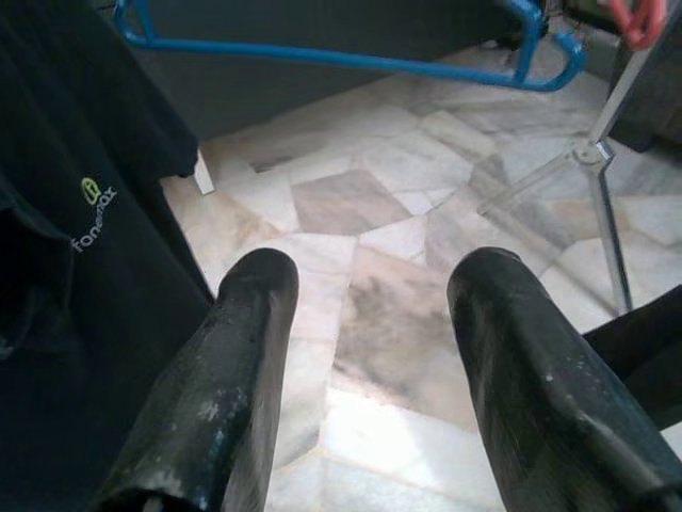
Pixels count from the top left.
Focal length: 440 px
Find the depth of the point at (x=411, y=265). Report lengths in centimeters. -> 97.8 centimeters
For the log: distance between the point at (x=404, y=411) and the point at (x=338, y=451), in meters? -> 0.134 meters
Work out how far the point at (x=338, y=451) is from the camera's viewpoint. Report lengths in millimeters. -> 721 millimeters
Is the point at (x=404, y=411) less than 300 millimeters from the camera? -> No
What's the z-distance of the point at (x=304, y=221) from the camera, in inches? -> 43.2 inches
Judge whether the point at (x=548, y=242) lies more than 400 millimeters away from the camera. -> Yes
